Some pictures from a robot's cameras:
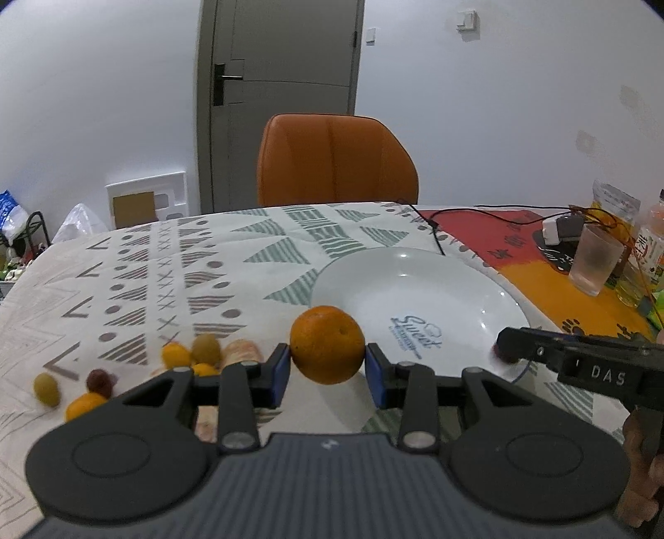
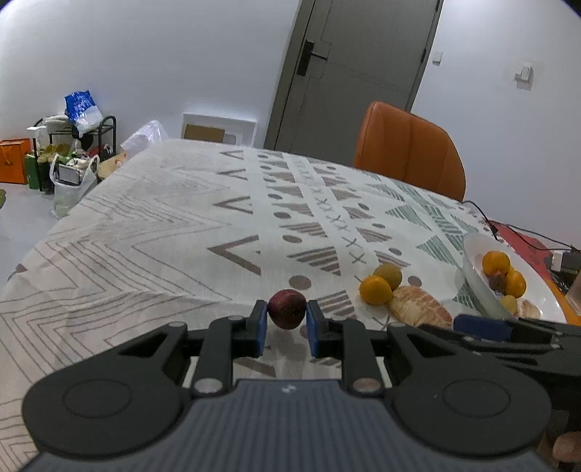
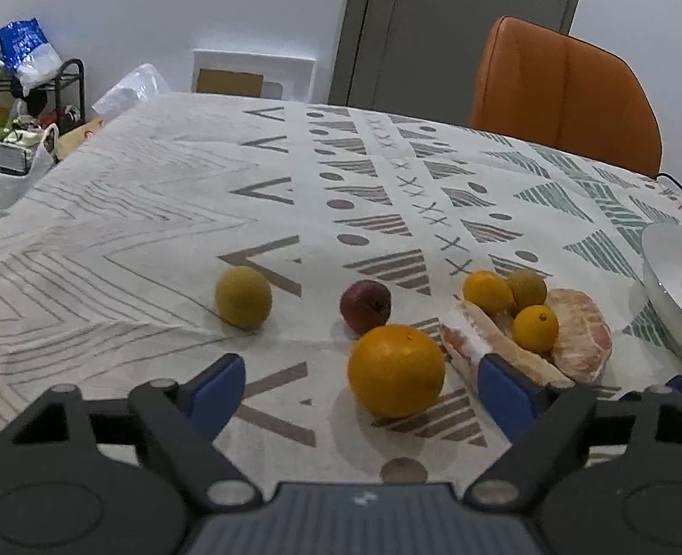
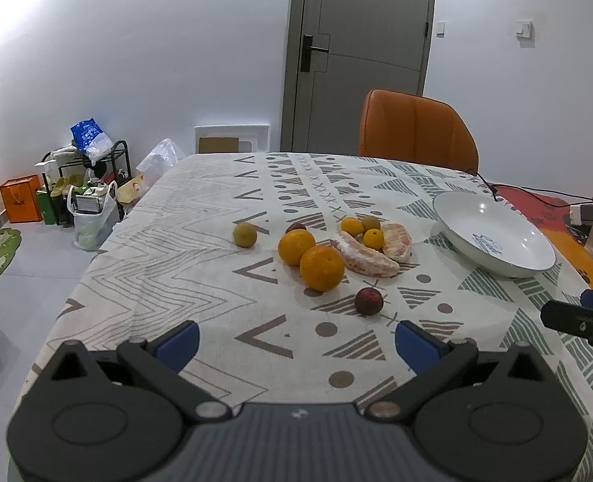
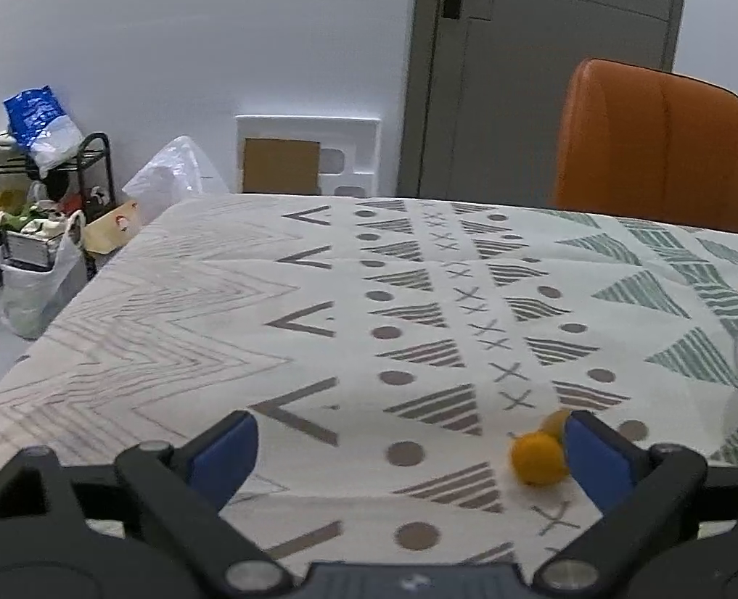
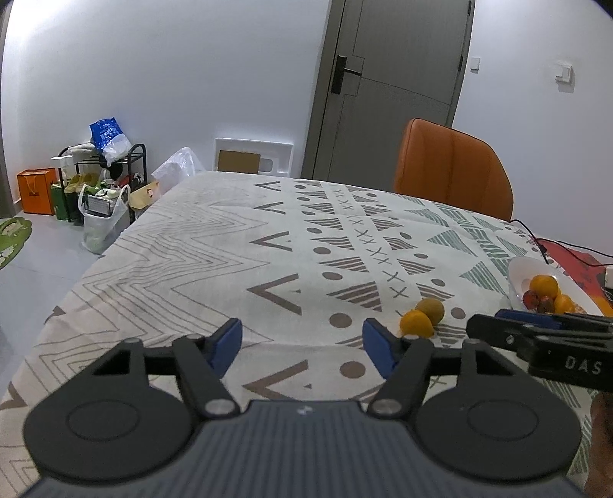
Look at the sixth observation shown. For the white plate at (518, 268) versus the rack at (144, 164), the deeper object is the rack.
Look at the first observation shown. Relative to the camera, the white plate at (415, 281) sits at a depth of 33 cm.
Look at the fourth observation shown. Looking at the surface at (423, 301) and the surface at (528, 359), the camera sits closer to the surface at (528, 359).
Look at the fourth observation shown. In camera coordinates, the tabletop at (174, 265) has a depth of 29 cm.
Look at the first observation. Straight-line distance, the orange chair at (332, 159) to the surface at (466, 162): 54 cm.
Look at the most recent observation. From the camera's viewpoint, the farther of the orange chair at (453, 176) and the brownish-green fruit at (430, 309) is the orange chair.
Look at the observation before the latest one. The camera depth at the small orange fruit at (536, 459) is 23 cm.
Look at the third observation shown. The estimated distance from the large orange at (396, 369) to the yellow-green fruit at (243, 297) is 8 cm.
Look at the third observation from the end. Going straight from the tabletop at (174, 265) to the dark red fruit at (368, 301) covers 20 cm.
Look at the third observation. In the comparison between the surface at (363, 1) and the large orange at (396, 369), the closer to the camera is the large orange at (396, 369).
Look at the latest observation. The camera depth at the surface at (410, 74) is 135 cm.
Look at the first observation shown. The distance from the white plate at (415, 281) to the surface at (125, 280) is 34 cm.
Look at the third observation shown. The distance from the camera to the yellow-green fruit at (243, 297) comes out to 20 cm.
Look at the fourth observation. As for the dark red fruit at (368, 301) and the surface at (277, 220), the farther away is the surface at (277, 220).
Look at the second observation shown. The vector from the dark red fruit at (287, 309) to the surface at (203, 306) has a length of 6 cm.
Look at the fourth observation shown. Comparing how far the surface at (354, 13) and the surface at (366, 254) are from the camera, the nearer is the surface at (366, 254).
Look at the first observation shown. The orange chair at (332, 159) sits 80 cm from the camera.
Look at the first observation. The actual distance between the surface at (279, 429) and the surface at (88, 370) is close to 17 cm.
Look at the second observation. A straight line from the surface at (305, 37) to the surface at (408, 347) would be 169 cm long.
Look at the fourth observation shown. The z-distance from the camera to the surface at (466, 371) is 7 cm.
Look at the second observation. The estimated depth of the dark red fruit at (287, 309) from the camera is 15 cm.
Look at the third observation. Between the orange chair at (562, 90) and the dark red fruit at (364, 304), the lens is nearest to the dark red fruit.
